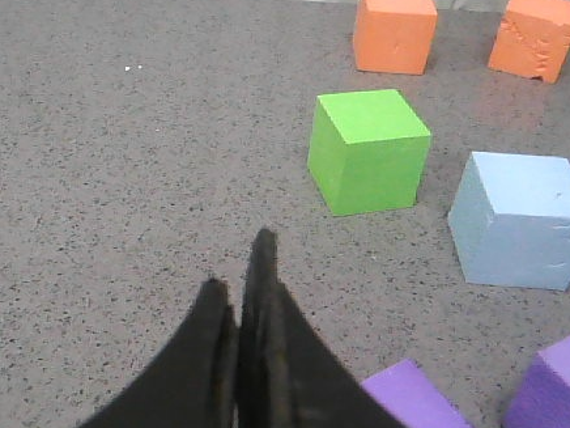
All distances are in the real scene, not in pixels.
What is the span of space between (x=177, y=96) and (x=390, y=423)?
49.5 cm

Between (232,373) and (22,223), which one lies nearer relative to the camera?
(232,373)

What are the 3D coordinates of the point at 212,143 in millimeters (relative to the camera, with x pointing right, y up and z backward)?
(-57, 55, -496)

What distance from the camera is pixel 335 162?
427 millimetres

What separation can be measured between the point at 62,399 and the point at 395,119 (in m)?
0.26

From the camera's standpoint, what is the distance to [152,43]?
61.2 centimetres

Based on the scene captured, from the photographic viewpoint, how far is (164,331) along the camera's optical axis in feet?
1.17

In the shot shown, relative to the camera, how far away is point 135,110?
1.711 feet

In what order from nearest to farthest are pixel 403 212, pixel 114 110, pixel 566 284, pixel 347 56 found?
pixel 566 284 → pixel 403 212 → pixel 114 110 → pixel 347 56

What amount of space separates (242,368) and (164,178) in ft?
1.18

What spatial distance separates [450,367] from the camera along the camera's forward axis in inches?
14.15

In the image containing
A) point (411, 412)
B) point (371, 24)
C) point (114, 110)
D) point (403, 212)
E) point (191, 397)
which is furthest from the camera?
point (371, 24)

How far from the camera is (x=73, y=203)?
1.411 feet

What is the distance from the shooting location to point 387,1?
0.58 meters

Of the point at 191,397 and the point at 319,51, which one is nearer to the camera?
the point at 191,397

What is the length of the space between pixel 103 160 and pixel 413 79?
298mm

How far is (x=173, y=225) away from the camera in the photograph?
1.387 ft

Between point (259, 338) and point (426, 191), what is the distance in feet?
1.27

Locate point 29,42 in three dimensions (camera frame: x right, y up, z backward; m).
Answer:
(-0.243, 0.163, -0.594)

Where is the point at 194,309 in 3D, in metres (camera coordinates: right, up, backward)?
(-0.016, -0.016, -0.110)

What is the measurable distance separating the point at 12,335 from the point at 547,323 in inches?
11.96

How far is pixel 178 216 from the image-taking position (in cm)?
43.0
